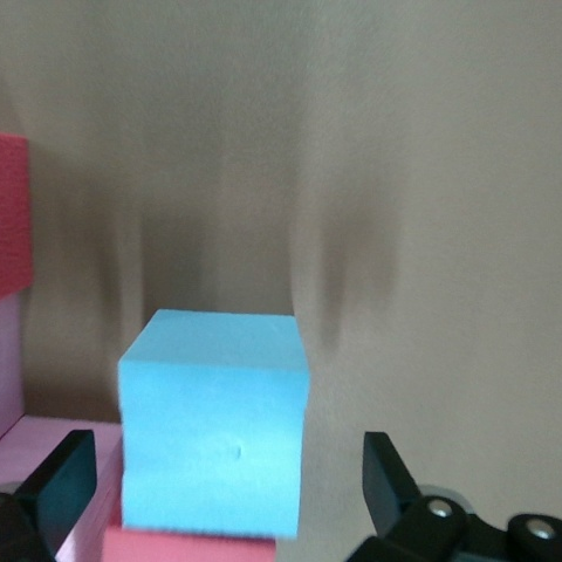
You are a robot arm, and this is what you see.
[request] Do I correct left or right to get aligned with the red block located at (125, 545)? Answer in JSON.
[reply] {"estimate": "left"}
[request] Should the gripper go up or down in the onboard camera view so it's aimed squarely at the red block located at (125, 545)? Answer in JSON.
[reply] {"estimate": "down"}
